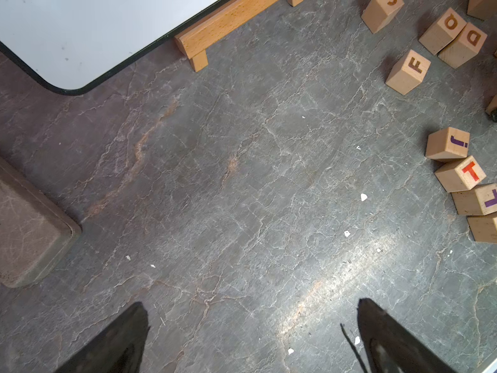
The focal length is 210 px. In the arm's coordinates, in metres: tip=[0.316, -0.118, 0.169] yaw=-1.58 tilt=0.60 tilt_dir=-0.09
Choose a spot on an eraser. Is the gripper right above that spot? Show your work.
Eraser: at (6, 214)
Where the gripper would land: (244, 254)
Gap right in the image ≈ -0.233 m
Gap up in the image ≈ 0.043 m
Image right, in the arm's axes = (cos(yaw), sin(yaw)) = (cos(-1.58), sin(-1.58)) = (-0.009, -1.000)
Image up, in the arm's axes = (-sin(yaw), cos(yaw)) = (1.000, -0.009)
Move = gap right · image right + gap up · image up = -0.233 · (-0.009, -1.000) + 0.043 · (1.000, -0.009) = (0.045, 0.233) m
New position = tip + move = (0.316, -0.118) + (0.045, 0.233) = (0.361, 0.115) m
Distance to move = √(0.045² + 0.233²) = 0.237 m
Lined up (within 0.02 m)? 0.237 ≥ 0.02, so no
